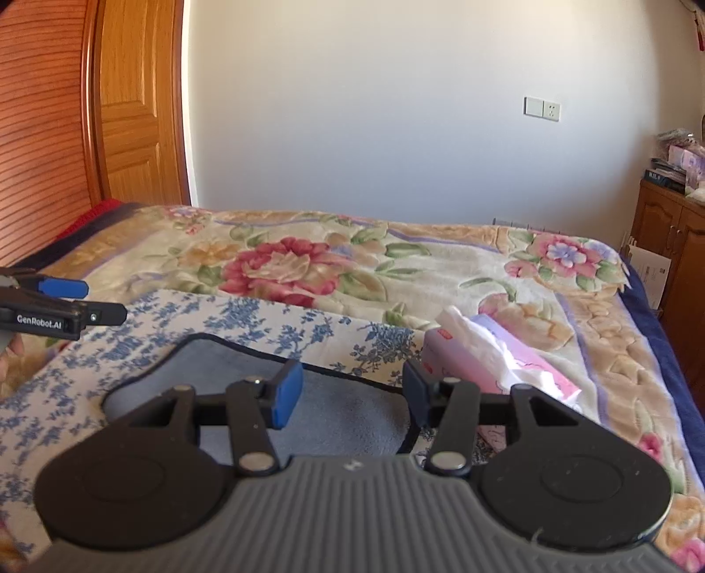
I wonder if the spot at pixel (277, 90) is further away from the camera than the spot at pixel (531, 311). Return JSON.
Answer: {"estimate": true}
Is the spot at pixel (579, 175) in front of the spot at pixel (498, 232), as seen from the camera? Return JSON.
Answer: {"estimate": false}
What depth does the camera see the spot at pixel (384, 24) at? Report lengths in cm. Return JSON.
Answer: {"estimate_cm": 111.1}
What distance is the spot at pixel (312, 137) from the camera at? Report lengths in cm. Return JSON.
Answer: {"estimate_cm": 147.1}
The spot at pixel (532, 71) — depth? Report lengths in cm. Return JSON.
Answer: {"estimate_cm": 102.6}
